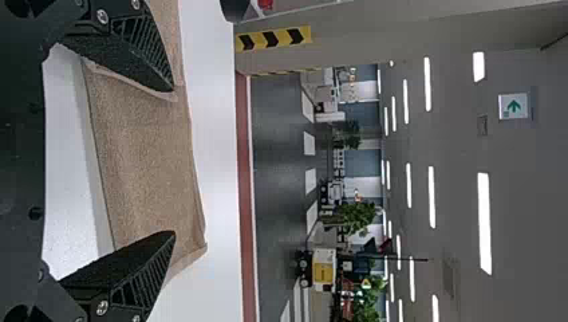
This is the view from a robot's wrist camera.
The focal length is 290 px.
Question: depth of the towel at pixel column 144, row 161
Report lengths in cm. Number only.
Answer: 33.9

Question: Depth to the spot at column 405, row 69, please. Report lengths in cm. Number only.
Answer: 797.1

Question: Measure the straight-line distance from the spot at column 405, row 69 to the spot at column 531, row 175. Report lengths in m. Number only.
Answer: 5.992

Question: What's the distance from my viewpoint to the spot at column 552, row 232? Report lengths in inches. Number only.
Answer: 95.7

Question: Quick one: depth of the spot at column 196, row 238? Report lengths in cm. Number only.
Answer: 44.1

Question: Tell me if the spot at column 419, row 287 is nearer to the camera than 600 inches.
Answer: yep

